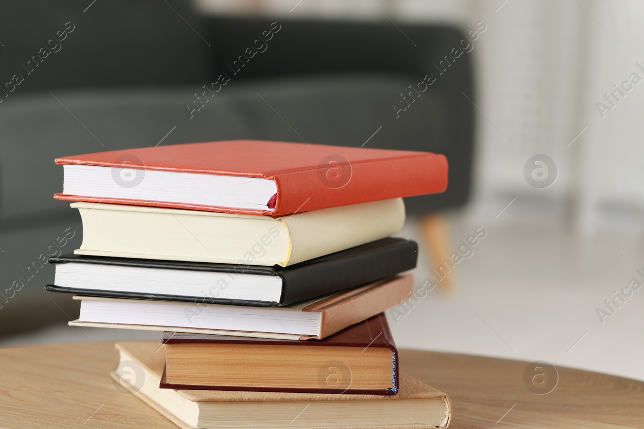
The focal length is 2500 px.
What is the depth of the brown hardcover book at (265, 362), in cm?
205.7
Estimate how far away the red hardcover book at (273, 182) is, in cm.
207.7
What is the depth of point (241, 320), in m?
2.075
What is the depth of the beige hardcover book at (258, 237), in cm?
207.5
